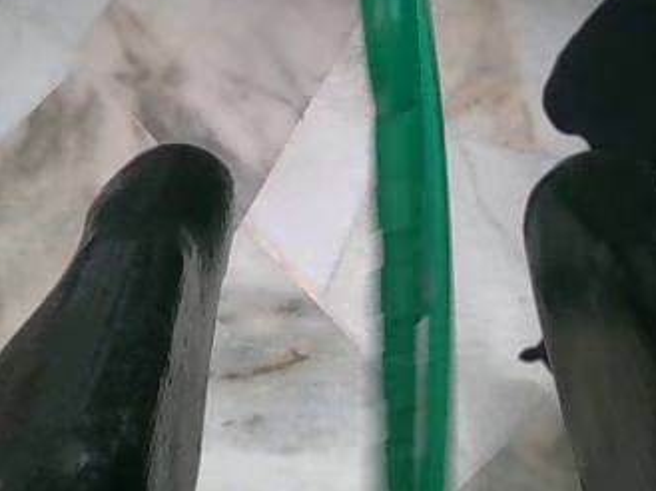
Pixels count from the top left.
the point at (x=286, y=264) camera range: 87 cm.
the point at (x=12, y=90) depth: 96 cm.
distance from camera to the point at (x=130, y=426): 6 cm.
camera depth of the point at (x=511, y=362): 82 cm.
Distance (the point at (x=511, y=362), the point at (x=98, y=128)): 53 cm.
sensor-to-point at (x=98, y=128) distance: 94 cm.
